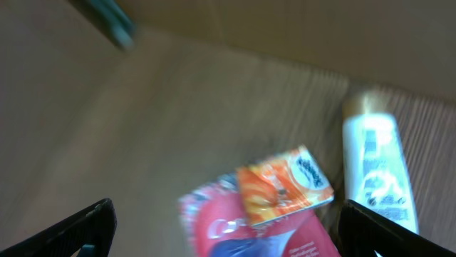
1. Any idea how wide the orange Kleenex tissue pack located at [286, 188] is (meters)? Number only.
0.050
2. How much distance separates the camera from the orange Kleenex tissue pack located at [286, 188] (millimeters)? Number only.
200
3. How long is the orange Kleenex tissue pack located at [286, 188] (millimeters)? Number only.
72
